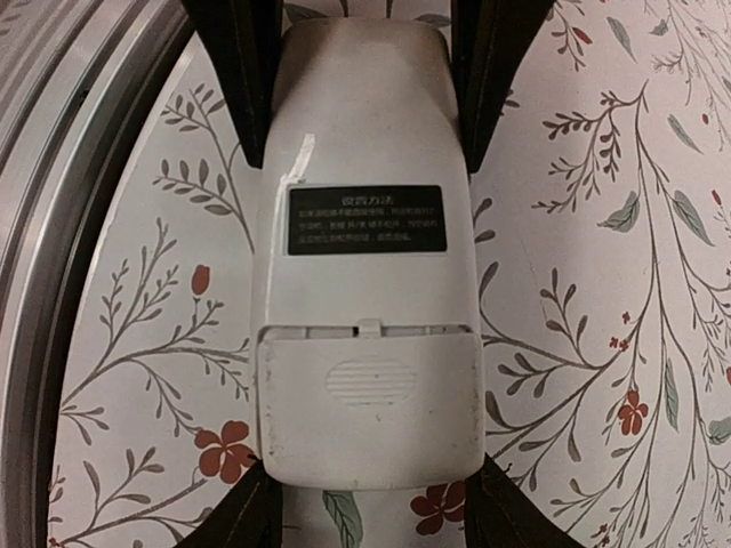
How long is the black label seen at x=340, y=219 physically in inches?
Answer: 1.4 inches.
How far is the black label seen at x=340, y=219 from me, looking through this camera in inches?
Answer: 3.5 inches.
